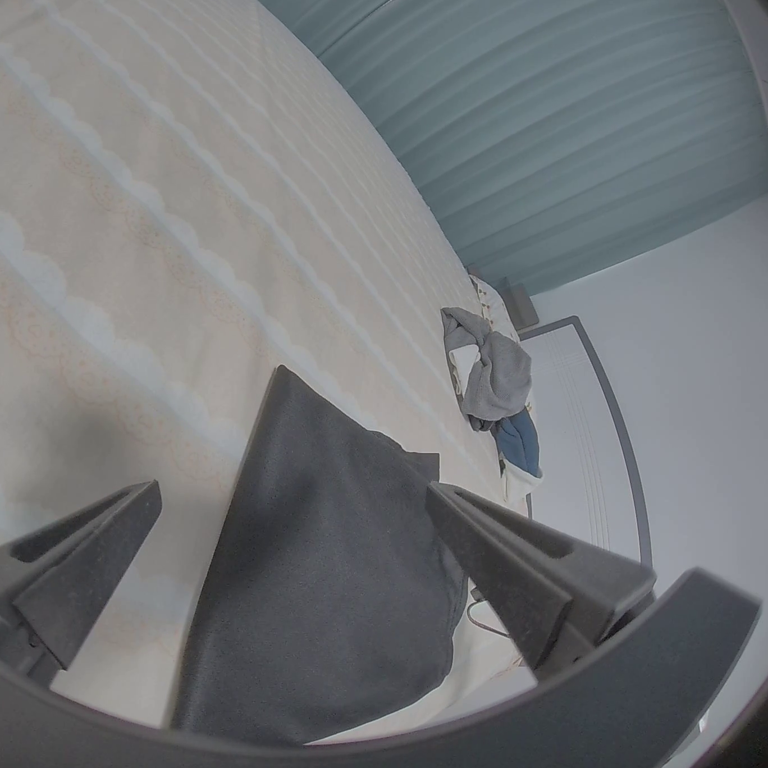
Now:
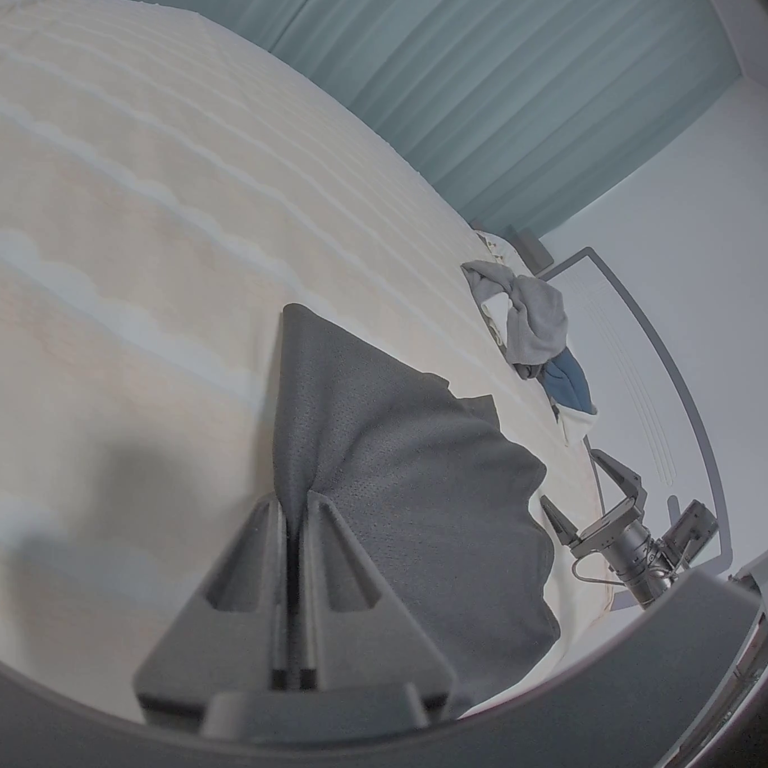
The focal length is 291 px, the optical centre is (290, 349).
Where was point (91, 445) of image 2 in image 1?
[35, 426]
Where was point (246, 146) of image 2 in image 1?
[252, 156]
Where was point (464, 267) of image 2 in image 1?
[444, 312]
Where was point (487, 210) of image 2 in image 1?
[486, 258]
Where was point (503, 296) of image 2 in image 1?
[473, 348]
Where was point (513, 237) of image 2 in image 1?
[506, 289]
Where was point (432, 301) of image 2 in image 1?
[396, 342]
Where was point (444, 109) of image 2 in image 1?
[470, 152]
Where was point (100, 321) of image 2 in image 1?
[64, 317]
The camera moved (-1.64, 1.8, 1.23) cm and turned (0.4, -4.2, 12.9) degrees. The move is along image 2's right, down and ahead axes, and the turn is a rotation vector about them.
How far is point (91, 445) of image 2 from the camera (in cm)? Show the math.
In image 1: (35, 426)
Lens distortion: too large to triangulate
Estimated depth ~ 7.6 cm
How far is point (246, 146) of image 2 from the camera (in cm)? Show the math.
In image 1: (252, 156)
Lens distortion: too large to triangulate
Estimated depth ~ 22.5 cm
